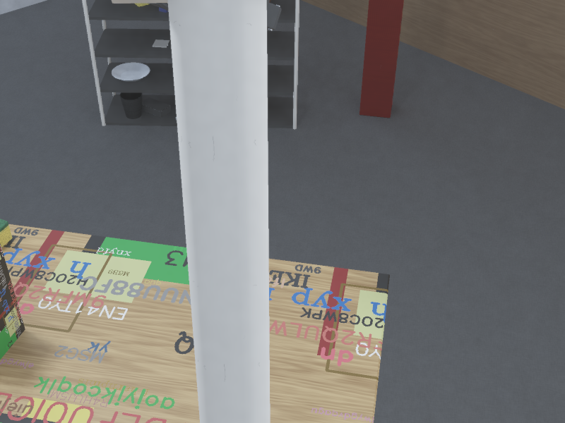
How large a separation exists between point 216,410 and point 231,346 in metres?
0.048

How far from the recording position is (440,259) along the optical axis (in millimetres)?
2285

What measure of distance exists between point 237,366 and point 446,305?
1819 mm

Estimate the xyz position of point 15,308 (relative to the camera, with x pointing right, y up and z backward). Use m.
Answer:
(-0.304, -0.110, -0.865)

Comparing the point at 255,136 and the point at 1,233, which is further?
the point at 1,233

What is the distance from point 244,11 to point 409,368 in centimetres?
176.0

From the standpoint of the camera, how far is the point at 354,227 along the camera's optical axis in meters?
2.402

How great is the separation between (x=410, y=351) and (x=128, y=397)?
129.5 cm

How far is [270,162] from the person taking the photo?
2681 millimetres

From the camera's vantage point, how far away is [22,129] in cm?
283.7

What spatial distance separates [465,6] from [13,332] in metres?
2.672

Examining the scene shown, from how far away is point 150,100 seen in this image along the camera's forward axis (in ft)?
9.635

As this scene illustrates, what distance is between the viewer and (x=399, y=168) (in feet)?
8.720

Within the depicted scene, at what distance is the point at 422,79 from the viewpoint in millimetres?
3172

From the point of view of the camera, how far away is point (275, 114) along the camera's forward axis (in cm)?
291.7

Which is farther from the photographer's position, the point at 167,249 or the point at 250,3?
the point at 167,249

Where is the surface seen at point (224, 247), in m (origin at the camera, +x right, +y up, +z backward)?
(-0.027, -0.017, -0.351)

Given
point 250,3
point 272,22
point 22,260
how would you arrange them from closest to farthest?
point 250,3, point 272,22, point 22,260

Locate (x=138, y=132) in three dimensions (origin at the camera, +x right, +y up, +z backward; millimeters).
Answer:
(-535, 295, -2829)

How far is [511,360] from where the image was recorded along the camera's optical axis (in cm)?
197.8

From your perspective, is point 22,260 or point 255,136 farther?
point 22,260

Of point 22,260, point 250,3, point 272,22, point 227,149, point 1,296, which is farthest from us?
point 22,260

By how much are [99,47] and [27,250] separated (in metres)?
1.864
